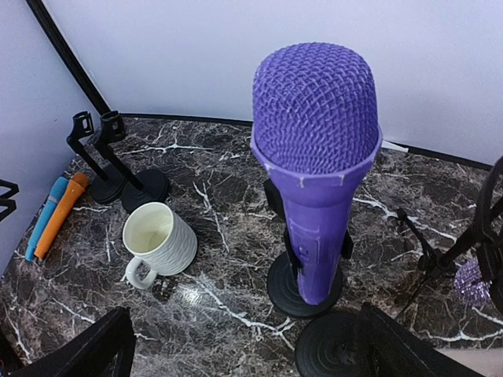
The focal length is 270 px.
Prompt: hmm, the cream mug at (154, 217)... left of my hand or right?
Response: left

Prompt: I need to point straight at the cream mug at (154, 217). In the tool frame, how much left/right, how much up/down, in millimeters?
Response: left by 147; down by 135

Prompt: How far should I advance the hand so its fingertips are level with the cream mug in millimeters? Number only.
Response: 295

